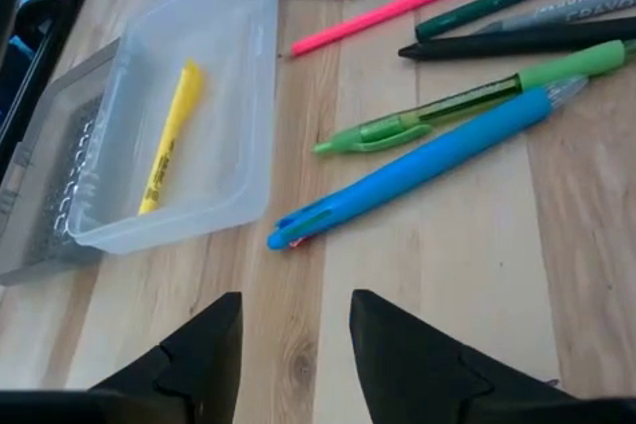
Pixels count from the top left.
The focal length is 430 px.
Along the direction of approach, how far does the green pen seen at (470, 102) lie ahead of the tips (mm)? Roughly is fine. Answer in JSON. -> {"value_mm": 104}
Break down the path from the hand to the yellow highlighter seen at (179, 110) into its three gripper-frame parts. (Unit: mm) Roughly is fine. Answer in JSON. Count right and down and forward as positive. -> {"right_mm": -68, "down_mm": -35, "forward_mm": 226}
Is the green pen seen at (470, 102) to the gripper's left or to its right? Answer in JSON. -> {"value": "right"}
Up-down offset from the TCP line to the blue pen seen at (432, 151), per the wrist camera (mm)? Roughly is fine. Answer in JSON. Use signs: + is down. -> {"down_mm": -27}
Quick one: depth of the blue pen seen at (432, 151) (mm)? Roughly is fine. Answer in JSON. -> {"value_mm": 186}
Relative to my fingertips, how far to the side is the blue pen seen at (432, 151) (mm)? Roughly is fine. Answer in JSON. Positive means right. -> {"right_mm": 64}
